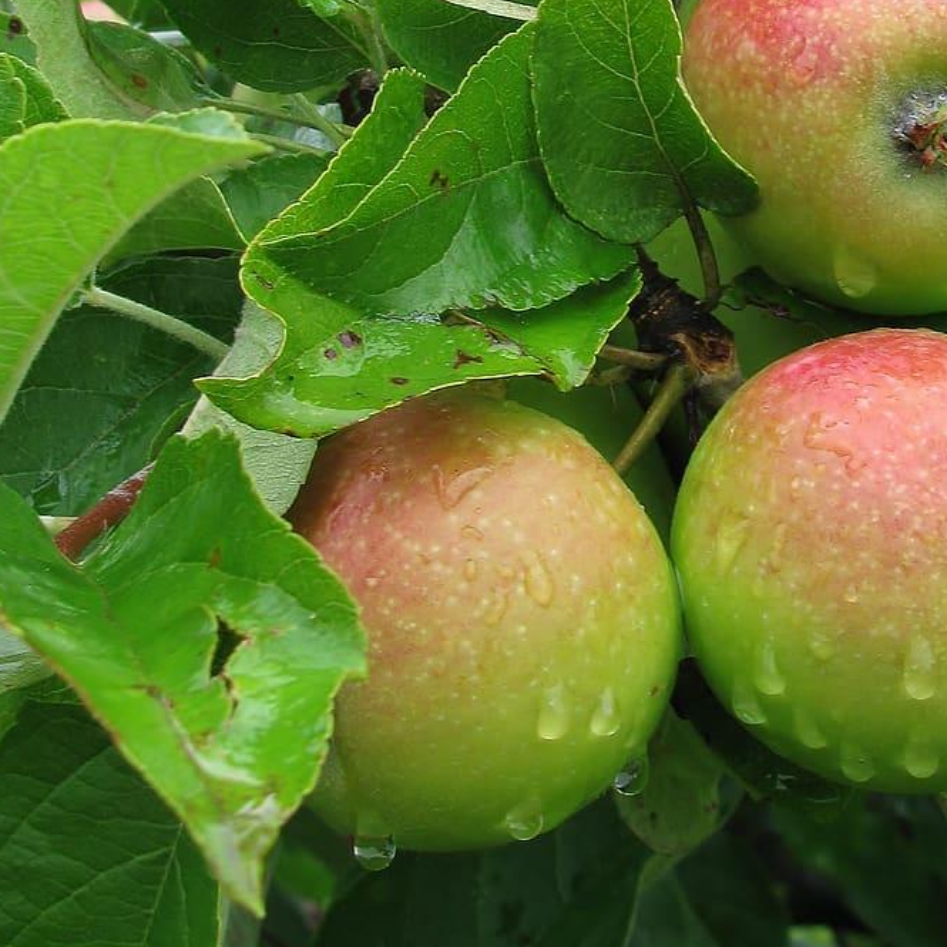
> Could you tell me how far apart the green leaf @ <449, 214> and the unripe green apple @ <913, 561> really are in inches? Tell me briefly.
I'd say 3.2 inches.
